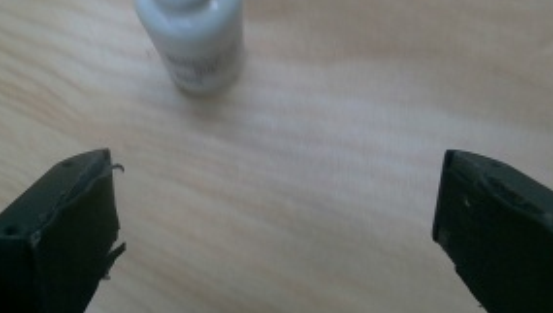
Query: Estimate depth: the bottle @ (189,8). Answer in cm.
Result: Somewhere near 10.7 centimetres.
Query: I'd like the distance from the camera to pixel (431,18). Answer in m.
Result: I'd estimate 0.171 metres.
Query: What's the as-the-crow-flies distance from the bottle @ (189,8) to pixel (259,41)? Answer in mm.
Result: Best guess: 60 millimetres.
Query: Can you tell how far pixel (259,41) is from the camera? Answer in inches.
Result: Roughly 6.5 inches.
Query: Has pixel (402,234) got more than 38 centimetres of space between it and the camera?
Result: nope
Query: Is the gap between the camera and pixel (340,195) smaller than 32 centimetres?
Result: yep
